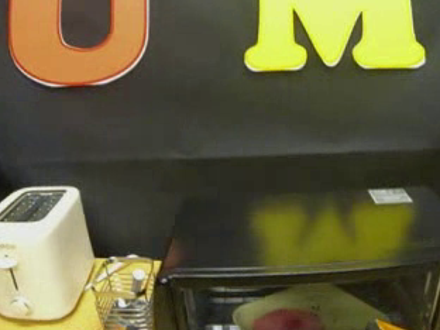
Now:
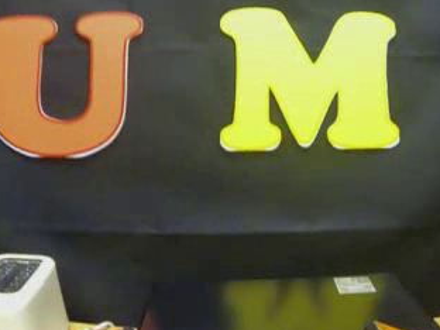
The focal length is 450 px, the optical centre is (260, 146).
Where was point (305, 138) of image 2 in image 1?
[331, 58]
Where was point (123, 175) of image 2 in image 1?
[146, 101]
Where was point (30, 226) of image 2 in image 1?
[52, 158]
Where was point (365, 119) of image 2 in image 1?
[391, 39]
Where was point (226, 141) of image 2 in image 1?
[251, 62]
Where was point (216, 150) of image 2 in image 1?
[241, 71]
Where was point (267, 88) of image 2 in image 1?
[290, 9]
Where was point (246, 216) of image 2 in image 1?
[273, 139]
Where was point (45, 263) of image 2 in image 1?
[69, 193]
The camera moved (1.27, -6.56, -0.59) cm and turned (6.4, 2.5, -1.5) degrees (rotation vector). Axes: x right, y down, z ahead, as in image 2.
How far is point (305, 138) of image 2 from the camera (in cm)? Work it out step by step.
In image 1: (331, 58)
Lens distortion: too large to triangulate
Estimated depth ~ 79.1 cm
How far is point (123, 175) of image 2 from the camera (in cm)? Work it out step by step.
In image 1: (146, 101)
Lens distortion: too large to triangulate
Estimated depth ~ 74.6 cm
